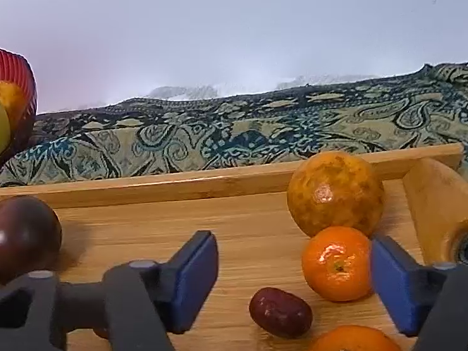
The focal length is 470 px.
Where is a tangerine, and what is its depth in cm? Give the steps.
Position in the image: (338, 254)
Edge pixels: (334, 226), (337, 301)
Apparent size = √((337 - 334)² + (301 - 226)²) = 75 px
Physical size ≈ 3.6 cm
Distance = focal length · physical size / apparent size = 470 · 3.6 / 75 = 22.6 cm
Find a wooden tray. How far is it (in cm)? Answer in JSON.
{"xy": [116, 220], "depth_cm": 30.4}
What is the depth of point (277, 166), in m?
0.310
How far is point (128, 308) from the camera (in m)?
0.075
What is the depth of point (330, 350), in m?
0.161
